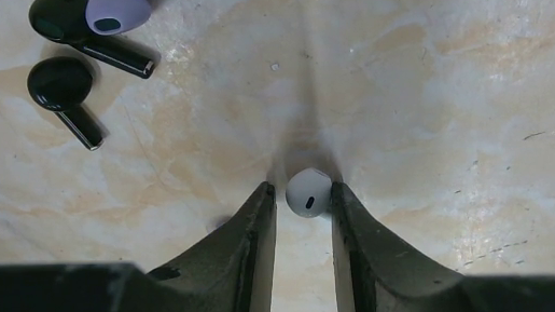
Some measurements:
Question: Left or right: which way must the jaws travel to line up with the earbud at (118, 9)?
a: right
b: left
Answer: b

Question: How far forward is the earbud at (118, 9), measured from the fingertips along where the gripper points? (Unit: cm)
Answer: 0.7 centimeters

